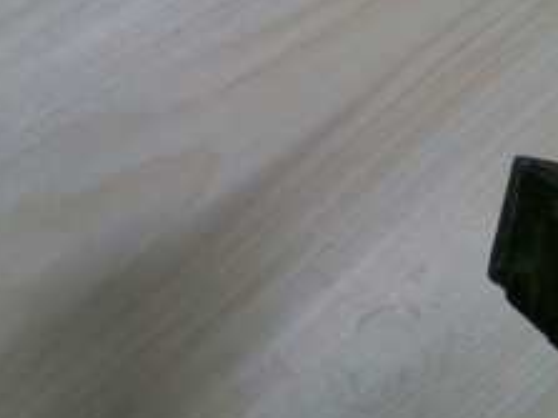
Q1. How far is the surface at (391, 216) from where the picture was taken in metres?
A1. 0.156 m

Q2. distance camera the surface at (531, 91)
Give it in metres.
A2. 0.175 m

Q3. How far is the surface at (261, 224) from me, looking through this camera in metres?
A3. 0.145 m

Q4. I want to know how far the surface at (113, 166) is from the camera. Give it in metres.
A4. 0.135 m

Q5. So how far away from us is the surface at (349, 269) in this picture in metres?
A5. 0.151 m

Q6. What depth would a depth sensor at the camera report for the surface at (211, 26) in metres?
A6. 0.148 m

